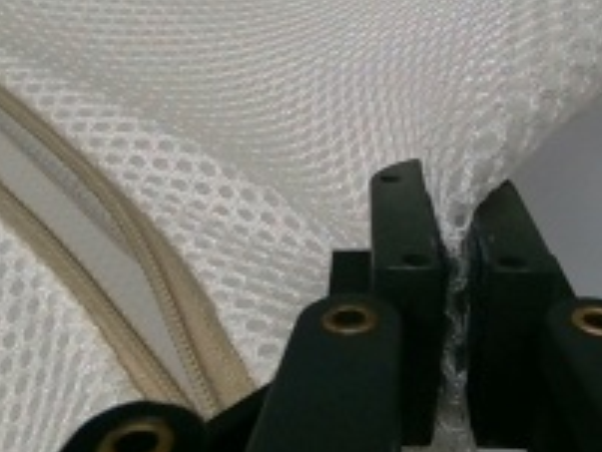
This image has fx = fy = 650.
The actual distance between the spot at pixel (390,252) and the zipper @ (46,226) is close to 0.09 m.
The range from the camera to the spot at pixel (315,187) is 0.15 m.
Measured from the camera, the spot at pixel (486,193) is 0.10 m away.
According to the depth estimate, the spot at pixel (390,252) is 0.08 m from the camera.
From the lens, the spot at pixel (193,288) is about 0.12 m away.
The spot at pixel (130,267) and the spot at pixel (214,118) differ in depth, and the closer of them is the spot at pixel (130,267).
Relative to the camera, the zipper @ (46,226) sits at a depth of 0.15 m.
